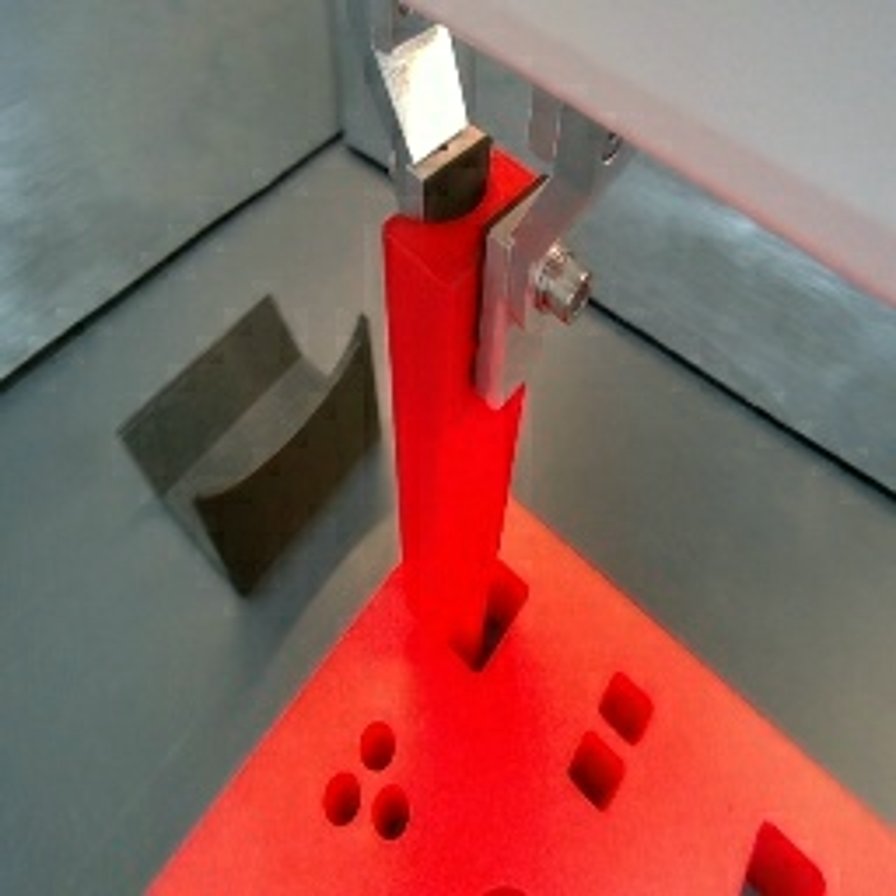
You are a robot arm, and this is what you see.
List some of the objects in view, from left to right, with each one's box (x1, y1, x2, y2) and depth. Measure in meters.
dark gray curved block: [122, 298, 378, 595]; 0.357 m
red board with holes: [154, 158, 896, 896]; 0.229 m

